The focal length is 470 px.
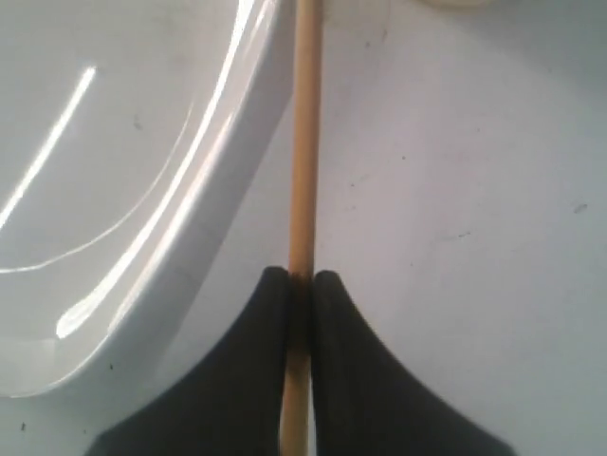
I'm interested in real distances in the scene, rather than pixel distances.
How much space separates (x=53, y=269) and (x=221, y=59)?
12.4 centimetres

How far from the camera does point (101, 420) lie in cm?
19.9

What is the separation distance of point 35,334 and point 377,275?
0.495ft

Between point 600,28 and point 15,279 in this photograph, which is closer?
point 15,279

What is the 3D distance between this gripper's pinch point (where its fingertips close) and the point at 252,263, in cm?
9.6

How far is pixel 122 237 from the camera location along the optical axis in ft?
0.698

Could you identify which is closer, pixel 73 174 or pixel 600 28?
pixel 73 174

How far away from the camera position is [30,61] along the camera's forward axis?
0.226 meters

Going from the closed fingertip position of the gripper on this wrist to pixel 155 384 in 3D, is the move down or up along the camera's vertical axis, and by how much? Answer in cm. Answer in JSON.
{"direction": "down", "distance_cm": 4.3}

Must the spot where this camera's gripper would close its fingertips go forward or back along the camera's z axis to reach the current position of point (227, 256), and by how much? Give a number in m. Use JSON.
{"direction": "forward", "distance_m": 0.094}

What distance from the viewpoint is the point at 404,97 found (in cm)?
23.2

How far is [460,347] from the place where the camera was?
21.0 cm

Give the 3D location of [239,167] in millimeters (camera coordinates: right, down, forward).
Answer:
(-30, -20, 222)

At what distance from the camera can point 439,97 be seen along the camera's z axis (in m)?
0.233

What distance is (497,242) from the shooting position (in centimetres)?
22.0

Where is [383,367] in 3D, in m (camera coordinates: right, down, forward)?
(0.015, 0.029, 0.086)

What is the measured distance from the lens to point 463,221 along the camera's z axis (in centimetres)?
22.2

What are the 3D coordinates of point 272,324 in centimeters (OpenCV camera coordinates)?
(-0.6, 2.5, 10.1)

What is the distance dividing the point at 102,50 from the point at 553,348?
0.252 metres

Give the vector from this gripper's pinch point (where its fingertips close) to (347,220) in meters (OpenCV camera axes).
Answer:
(0.022, -0.027, 0.099)

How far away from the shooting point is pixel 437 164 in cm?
22.6

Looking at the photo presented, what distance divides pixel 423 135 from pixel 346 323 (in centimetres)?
14.9

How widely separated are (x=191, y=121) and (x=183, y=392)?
0.169 m

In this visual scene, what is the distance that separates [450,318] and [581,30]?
0.164 meters
